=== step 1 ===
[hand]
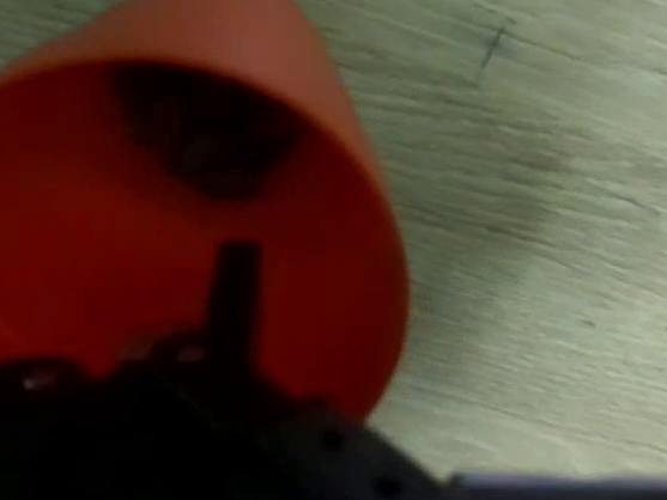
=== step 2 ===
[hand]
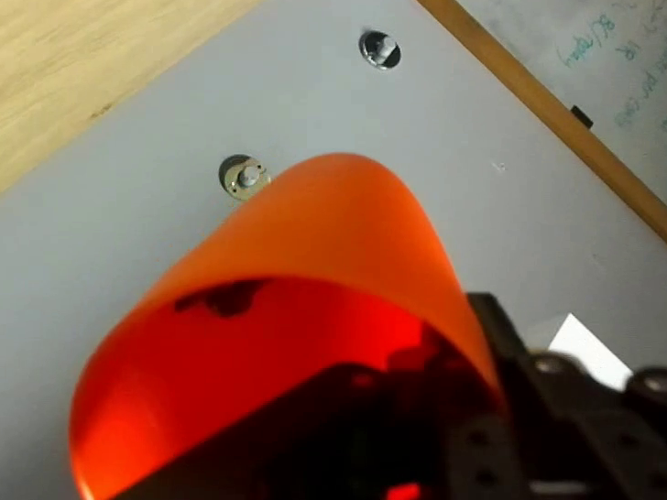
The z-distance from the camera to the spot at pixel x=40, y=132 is 497 millimeters.
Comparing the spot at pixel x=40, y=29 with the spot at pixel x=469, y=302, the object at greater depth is the spot at pixel x=40, y=29.
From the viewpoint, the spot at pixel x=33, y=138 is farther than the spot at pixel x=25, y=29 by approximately 114 millimeters.
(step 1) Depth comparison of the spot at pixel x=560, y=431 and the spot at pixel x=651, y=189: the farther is the spot at pixel x=560, y=431.
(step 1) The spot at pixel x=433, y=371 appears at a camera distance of 302 millimeters.
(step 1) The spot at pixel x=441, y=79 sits 255 millimeters from the camera.
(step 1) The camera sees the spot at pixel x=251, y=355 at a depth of 127 millimeters.
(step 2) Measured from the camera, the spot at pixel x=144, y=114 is 683 millimeters away.
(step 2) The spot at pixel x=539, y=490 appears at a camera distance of 96 millimeters.
